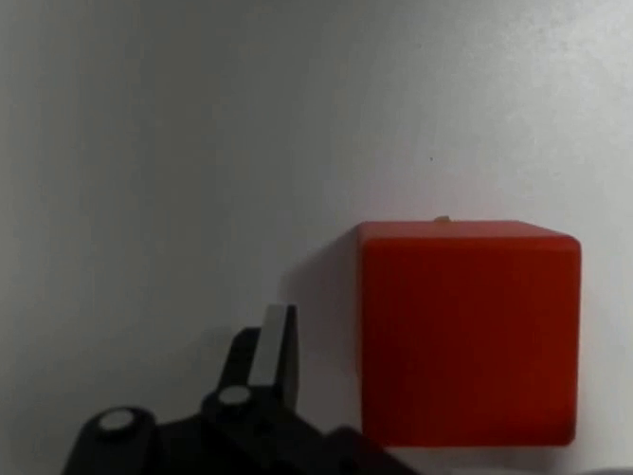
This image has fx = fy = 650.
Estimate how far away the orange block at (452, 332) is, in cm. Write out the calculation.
Actual span ~ 5.0 cm
Edges: (357, 332), (579, 332)
Span in the image = 579 - 357 = 222 px
Distance from the camera = focal length * actual span / span in the image = 650 * 5.0 / 222 = 14.6 cm
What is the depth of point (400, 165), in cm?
19.5
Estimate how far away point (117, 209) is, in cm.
19.7
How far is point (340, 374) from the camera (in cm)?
20.1
